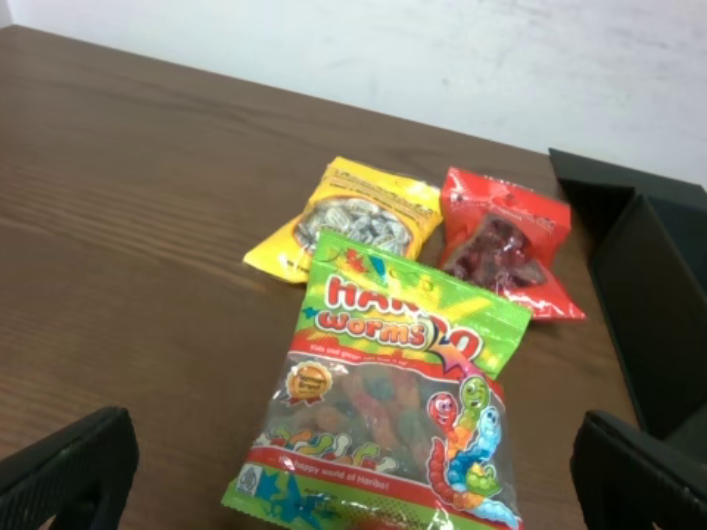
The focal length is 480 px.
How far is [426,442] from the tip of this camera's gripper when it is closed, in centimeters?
16.1

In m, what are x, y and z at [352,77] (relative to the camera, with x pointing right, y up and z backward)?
(-0.001, 0.240, -0.611)

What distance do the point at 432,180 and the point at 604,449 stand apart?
1.401ft

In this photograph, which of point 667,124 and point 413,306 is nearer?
point 413,306

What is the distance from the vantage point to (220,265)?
1.122ft

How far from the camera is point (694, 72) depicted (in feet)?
1.801

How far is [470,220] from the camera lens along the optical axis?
1.239ft

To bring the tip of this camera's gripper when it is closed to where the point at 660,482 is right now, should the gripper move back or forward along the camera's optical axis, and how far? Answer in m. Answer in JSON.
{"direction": "back", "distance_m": 0.026}

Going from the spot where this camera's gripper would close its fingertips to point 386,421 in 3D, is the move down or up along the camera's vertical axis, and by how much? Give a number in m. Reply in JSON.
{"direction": "down", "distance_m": 0.047}

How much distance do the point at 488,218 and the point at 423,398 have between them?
166 mm

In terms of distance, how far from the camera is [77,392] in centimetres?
25.0

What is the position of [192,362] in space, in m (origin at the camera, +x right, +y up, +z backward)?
(-0.094, -0.057, -0.277)

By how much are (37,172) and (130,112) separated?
134 millimetres

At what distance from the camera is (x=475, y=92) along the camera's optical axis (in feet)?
1.962

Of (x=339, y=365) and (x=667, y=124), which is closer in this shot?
(x=339, y=365)

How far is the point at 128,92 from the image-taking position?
0.523 m

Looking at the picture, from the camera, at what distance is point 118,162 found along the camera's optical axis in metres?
0.416

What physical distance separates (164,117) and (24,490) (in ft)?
1.608

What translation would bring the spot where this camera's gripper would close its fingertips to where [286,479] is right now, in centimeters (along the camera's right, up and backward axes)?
(-2.9, -6.3, -12.1)

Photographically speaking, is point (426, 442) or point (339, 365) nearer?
point (426, 442)

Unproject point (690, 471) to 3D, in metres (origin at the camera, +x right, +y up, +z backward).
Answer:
(0.048, -0.030, -0.068)

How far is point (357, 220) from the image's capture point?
0.356m

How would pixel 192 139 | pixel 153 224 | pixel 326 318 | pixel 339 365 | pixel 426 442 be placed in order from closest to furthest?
pixel 426 442
pixel 339 365
pixel 326 318
pixel 153 224
pixel 192 139

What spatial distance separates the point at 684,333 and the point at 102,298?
358 millimetres

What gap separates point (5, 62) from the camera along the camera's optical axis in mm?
525

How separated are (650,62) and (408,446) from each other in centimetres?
55.1

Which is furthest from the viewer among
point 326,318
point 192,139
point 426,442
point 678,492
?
point 192,139
